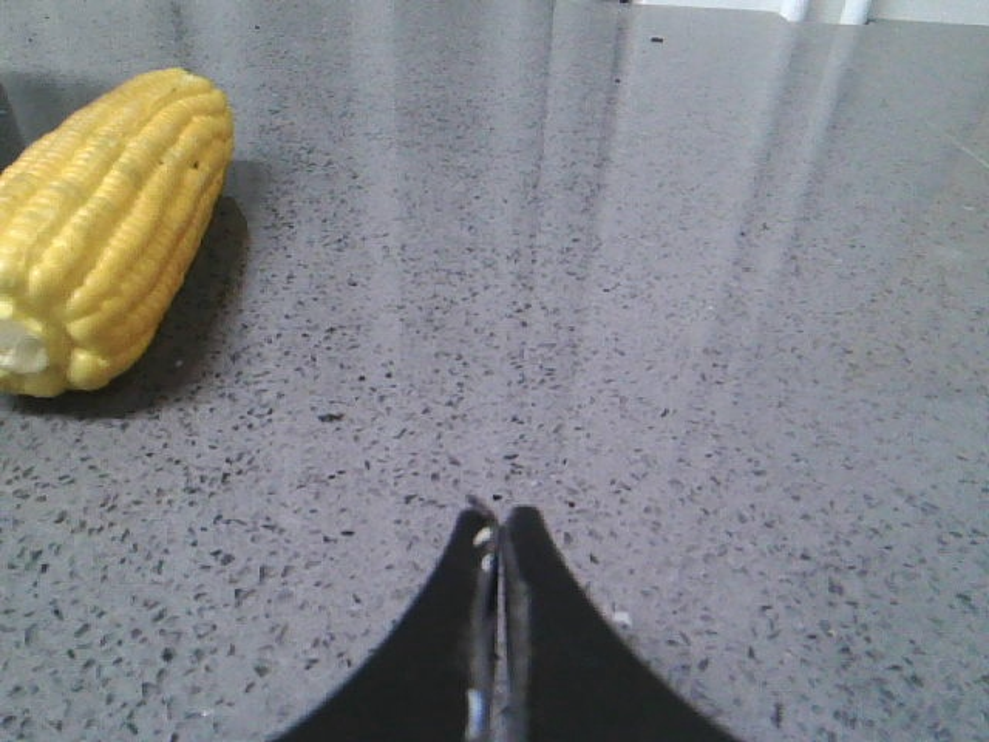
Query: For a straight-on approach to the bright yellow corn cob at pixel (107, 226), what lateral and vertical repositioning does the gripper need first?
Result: 95 millimeters to the left, 35 millimeters up
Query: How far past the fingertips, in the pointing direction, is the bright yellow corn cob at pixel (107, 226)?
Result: 88 millimeters
